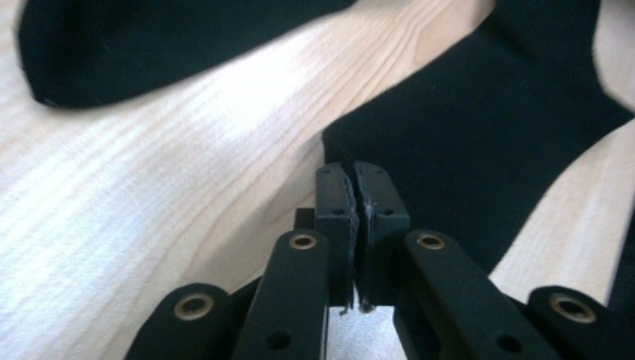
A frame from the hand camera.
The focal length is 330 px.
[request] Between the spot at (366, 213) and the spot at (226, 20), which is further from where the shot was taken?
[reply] the spot at (226, 20)
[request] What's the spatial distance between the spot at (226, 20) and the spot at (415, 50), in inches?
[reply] 3.6 inches
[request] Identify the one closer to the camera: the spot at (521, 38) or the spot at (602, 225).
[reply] the spot at (602, 225)
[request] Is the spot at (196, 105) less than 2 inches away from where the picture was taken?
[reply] no
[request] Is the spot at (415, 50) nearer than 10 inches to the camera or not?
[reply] yes
